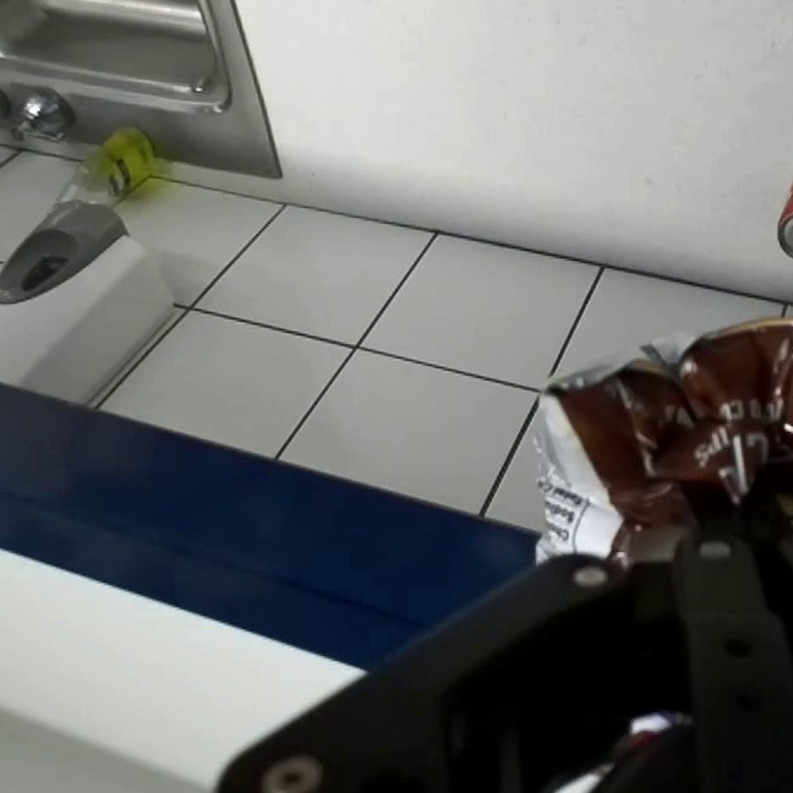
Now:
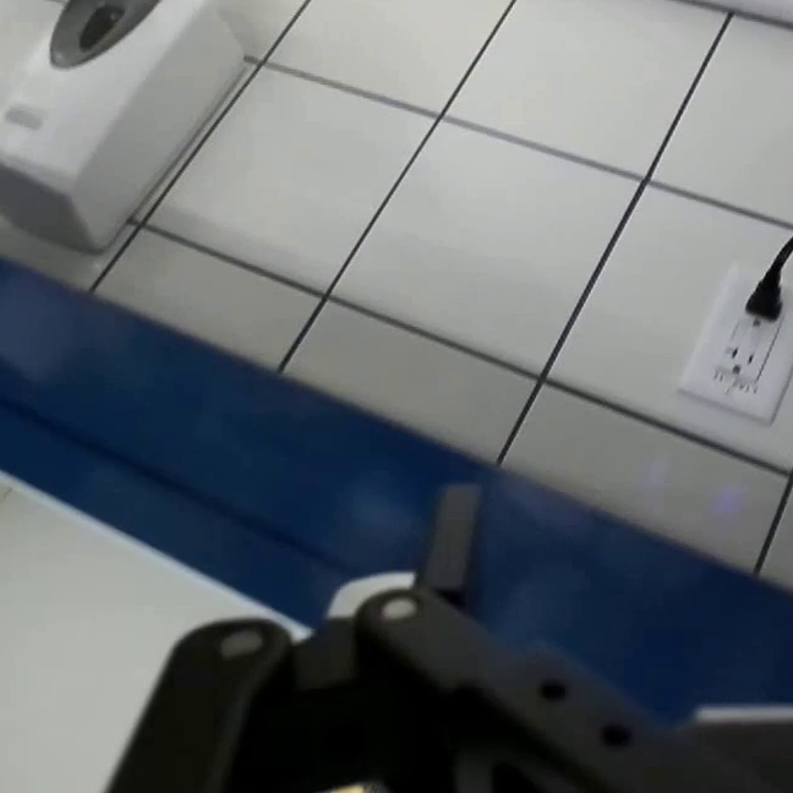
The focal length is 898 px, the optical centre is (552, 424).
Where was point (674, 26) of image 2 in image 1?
[557, 277]
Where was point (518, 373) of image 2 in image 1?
hidden
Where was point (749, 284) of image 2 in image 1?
hidden
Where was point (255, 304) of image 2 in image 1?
hidden
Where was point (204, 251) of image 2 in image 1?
hidden
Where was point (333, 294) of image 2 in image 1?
hidden
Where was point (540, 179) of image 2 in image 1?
[451, 393]
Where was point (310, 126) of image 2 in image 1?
[235, 357]
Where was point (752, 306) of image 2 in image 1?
hidden
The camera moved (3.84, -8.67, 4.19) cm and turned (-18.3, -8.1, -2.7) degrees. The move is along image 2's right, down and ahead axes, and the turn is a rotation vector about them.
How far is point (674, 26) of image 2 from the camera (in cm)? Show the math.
Match in image 1: (557, 277)
Lens distortion: small
Without the rotation = (557, 277) rotated by (18.3, 8.1, 2.7) degrees = (709, -46)
Shift in y = -46 - 26 = -72 px
Pixels from centre = -46 - 424 = -470 px
Depth = (focal length * move down - pixels from centre * move ahead) / shift = (898 * (-8.67) - (-470) * 4.19) / (-72) = (-7785.66 - (-1969.3)) / (-72) = -5816.36 / (-72) = 80.8 cm
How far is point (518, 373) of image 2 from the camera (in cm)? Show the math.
Match in image 1: hidden, so can't triangulate
Depth ≈ 65.7 cm
